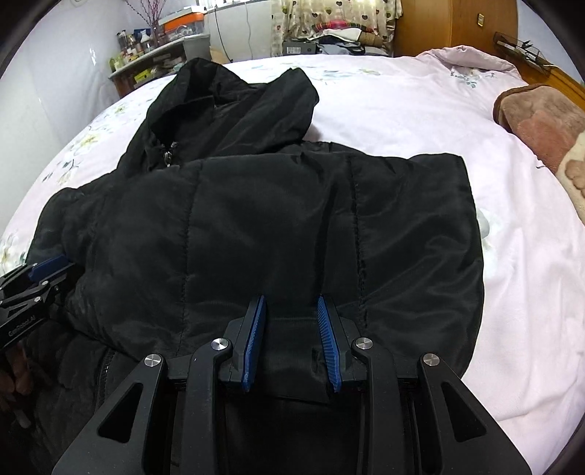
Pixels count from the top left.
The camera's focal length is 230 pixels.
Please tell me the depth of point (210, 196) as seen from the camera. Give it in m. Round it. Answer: Estimated at 0.12 m.
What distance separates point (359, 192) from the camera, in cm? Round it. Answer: It's 12 cm away.
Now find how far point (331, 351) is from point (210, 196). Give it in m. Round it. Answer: The distance is about 0.10 m.
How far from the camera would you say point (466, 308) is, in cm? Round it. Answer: It's 9 cm away.
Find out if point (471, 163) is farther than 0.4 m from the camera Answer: No
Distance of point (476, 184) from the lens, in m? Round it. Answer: Approximately 0.19 m.
